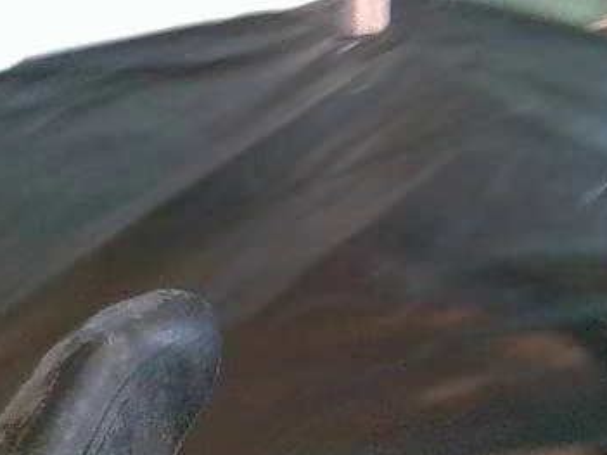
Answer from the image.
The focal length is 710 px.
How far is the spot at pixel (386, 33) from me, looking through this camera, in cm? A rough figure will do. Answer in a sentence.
The range from the camera to the spot at pixel (386, 33) is 60 cm.
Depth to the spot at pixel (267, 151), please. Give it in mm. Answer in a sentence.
In camera coordinates, the spot at pixel (267, 151) has a depth of 395 mm.
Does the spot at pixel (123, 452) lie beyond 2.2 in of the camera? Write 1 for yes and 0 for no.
1
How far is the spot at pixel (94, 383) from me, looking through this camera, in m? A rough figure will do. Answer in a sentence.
The distance between the lens and the spot at pixel (94, 383) is 0.07 m.
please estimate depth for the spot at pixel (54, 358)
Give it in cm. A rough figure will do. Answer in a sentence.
The spot at pixel (54, 358) sits 8 cm from the camera.
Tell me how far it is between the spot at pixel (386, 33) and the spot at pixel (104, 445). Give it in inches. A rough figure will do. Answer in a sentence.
The distance of the spot at pixel (386, 33) from the spot at pixel (104, 445) is about 23 in.
